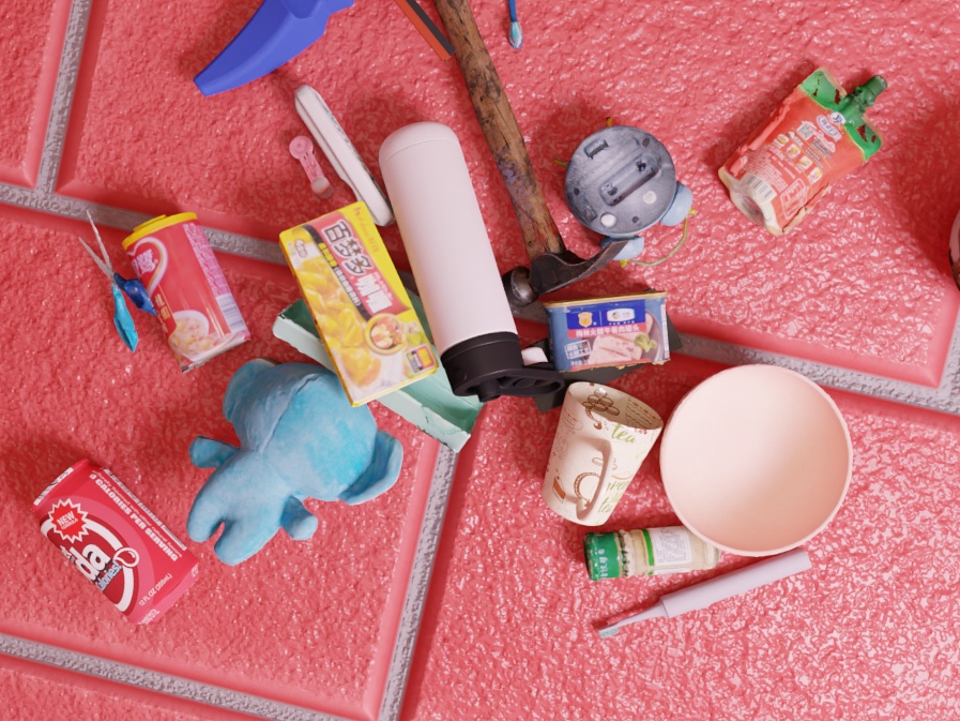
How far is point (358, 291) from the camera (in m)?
0.773
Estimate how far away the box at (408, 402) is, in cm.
81.7
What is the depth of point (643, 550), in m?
0.809
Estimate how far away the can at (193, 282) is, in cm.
83.3
